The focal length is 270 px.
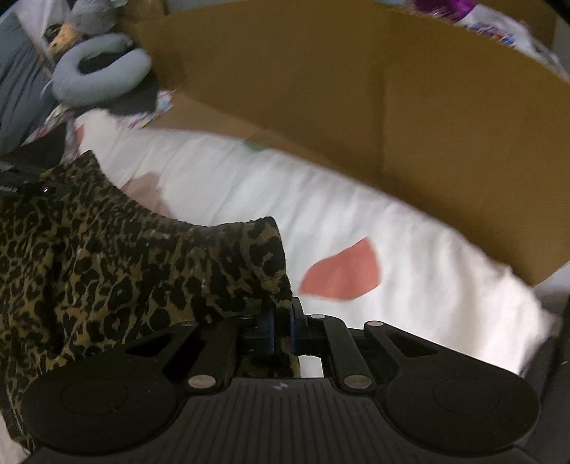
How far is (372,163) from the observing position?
26.6 centimetres

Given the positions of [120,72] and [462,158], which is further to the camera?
[120,72]

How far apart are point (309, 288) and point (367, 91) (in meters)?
0.187

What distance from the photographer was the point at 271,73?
27.4 centimetres

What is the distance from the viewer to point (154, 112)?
18.43 inches

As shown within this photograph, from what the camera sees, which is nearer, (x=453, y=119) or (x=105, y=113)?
(x=453, y=119)

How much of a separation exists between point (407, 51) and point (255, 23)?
0.186 meters

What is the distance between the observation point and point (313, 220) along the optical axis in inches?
9.52

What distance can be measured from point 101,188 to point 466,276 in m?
0.352

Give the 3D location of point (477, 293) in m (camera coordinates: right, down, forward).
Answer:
(0.162, 0.042, 0.173)

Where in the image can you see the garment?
(125, 278)

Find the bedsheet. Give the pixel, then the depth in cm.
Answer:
[356,214], 24.1 cm

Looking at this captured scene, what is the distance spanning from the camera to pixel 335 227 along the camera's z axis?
0.235m

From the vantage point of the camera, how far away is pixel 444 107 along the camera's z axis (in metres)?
0.159

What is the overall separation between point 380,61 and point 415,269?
0.584 feet

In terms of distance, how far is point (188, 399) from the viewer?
49 mm

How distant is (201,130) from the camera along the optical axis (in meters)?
0.389

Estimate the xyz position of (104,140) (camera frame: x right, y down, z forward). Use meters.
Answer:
(-0.336, -0.193, 0.387)

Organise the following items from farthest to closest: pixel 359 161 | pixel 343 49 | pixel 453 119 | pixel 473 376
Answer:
pixel 359 161 → pixel 343 49 → pixel 453 119 → pixel 473 376

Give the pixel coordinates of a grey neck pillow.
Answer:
(101,74)
